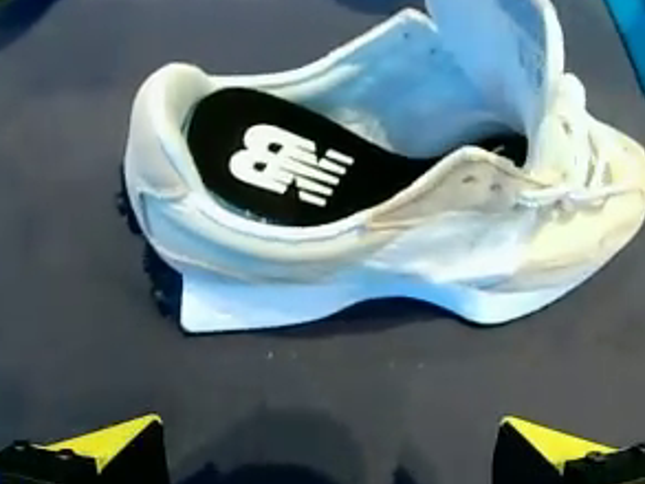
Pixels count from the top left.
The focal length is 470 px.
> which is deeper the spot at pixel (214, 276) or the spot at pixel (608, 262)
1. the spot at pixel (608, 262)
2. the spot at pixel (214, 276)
1.
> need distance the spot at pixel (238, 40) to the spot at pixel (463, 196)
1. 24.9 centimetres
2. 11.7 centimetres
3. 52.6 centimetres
1.
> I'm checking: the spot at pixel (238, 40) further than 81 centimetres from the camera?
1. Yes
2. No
2.
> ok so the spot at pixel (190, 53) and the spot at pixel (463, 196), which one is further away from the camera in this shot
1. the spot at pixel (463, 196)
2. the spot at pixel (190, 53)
2.
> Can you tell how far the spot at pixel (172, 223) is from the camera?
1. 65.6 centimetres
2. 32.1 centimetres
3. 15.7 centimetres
3.
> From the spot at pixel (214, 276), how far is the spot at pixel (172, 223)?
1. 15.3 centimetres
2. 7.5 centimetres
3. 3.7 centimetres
3.
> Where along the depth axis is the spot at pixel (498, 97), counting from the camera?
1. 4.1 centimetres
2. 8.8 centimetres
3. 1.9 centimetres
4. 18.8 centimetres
4.
